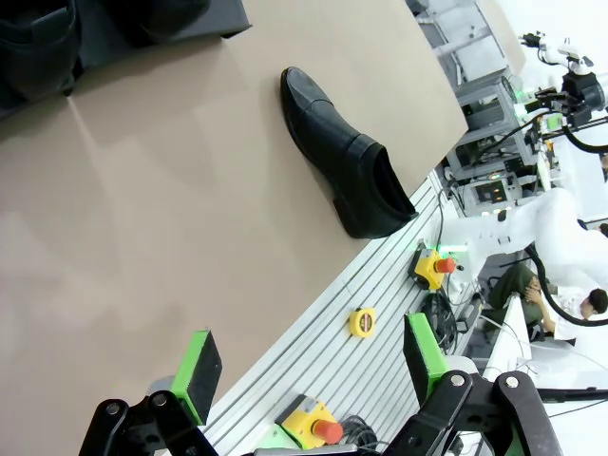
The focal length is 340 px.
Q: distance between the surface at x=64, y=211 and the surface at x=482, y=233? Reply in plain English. From the surface at x=64, y=211 to the surface at x=482, y=233 it is 88.9cm.
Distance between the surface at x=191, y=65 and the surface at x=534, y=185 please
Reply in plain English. Measured in 3D, the distance from the surface at x=191, y=65 to the surface at x=534, y=185 is 272.0cm.
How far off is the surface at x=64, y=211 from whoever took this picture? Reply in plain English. From where the picture was taken, the surface at x=64, y=211 is about 27.2cm away.
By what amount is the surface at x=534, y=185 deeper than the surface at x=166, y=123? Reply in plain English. Along the optical axis, the surface at x=534, y=185 is offset behind the surface at x=166, y=123 by 192.9cm.
